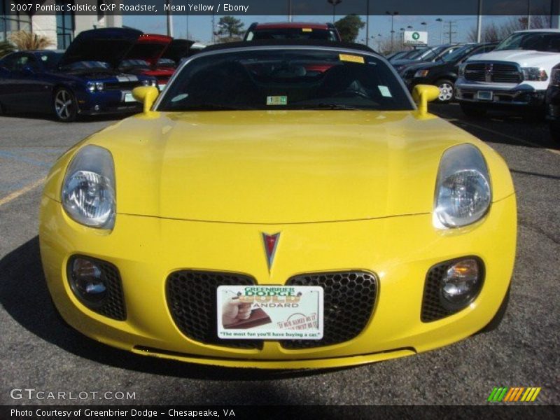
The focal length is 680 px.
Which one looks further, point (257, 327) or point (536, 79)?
point (536, 79)

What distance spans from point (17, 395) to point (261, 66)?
2311mm

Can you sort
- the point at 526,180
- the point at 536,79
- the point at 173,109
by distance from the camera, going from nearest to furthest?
1. the point at 173,109
2. the point at 526,180
3. the point at 536,79

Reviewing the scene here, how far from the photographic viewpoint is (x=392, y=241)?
7.45 ft

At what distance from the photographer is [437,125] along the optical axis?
318 cm

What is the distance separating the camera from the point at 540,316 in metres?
3.03

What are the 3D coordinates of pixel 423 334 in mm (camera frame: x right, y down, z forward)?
(486, 420, 2303)

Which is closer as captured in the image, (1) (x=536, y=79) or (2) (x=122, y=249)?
(2) (x=122, y=249)

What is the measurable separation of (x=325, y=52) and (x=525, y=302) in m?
1.85

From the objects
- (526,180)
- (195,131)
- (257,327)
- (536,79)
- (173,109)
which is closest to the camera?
(257,327)

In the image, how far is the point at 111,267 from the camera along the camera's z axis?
2312 millimetres

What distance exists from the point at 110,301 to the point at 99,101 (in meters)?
9.55

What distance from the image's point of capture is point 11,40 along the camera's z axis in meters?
23.1

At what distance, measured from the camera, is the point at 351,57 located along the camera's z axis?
4.01 meters

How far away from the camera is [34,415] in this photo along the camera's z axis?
2285 millimetres

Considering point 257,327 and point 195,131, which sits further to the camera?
point 195,131

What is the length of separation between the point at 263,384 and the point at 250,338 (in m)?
0.33

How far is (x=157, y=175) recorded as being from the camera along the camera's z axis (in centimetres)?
255

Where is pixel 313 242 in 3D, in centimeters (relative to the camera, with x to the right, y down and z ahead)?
(11, 11, 225)

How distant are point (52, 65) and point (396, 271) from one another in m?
11.4

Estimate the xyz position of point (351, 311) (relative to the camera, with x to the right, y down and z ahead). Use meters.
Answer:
(0.24, 0.33, 2.24)

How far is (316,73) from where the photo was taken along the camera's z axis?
391cm

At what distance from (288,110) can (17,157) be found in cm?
511
